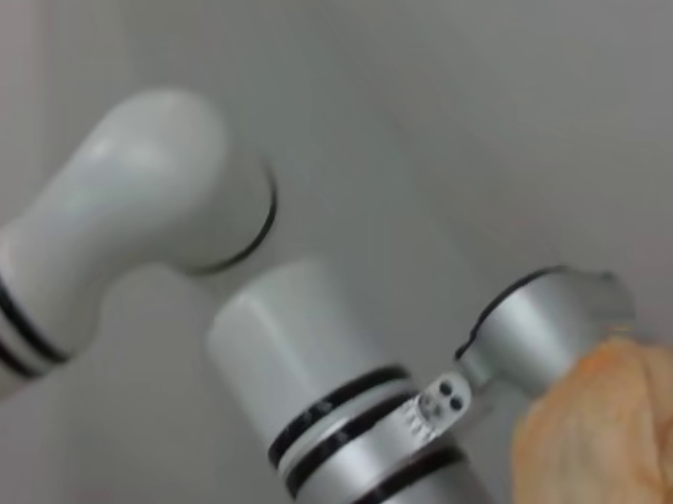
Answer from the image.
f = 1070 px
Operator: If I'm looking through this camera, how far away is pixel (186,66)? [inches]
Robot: 43.0 in
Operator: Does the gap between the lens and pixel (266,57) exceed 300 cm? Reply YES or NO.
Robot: NO
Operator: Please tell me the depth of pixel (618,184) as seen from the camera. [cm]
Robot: 91.0 cm
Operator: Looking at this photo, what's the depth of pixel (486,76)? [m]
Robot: 0.980 m
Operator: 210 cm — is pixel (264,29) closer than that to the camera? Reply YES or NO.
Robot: YES
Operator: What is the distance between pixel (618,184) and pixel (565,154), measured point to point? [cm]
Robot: 6.3 cm
